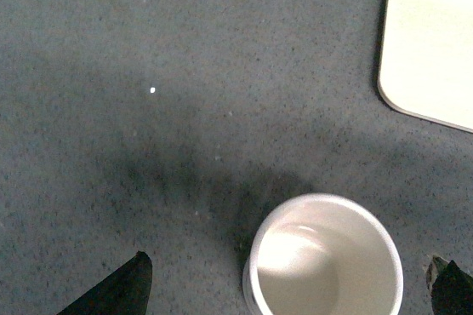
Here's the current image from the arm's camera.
Teleop check — nudging the hand 30 cm forward, would it still be short of the mug? (Y/N) Answer: N.
left/right + up/down from the tool axis to the mug
Reply in plain English. Answer: Go 4.5 cm to the right and 12.6 cm down.
